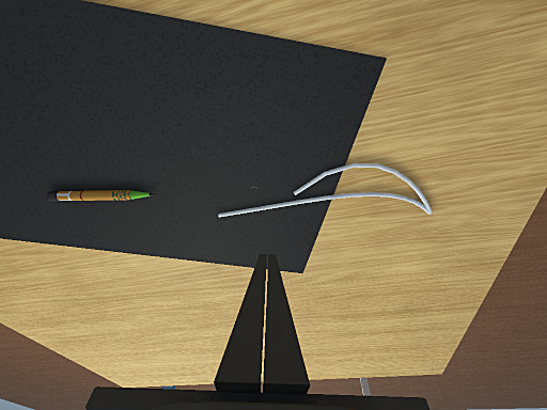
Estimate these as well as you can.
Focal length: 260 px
The real-world distance between the pen located at x=96, y=195 and point x=33, y=44 is approximately 118 mm.
Of point x=161, y=175 and point x=420, y=128, the one in front from the camera's view is point x=420, y=128.
The estimated distance from point x=271, y=47 to point x=114, y=303 is 402 mm.
The distance from the camera to the pen located at x=96, y=195 is 234 mm.
From the viewpoint of this photo, point x=244, y=167 is 220 mm away.
Out of point x=33, y=44 and point x=114, y=303, the one further from the camera is point x=114, y=303.
The camera depth at point x=271, y=47 is 163 mm.
